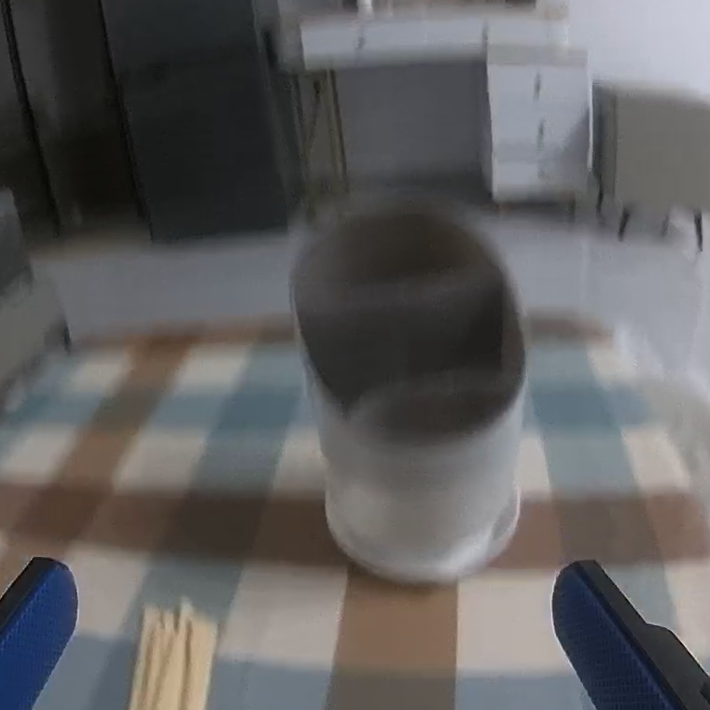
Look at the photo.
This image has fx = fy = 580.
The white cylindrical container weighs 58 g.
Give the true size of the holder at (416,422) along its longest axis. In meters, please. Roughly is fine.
0.2
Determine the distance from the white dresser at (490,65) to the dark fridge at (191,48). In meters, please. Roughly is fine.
0.9
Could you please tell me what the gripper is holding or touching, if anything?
The gripper isn't holding or touching anything.
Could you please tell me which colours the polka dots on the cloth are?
It has checks, not polka dots
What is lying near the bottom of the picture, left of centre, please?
Thin, pale wooden sticks
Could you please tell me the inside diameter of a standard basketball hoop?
18 inches (about 46 cm)
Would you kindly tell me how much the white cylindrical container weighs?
58 g
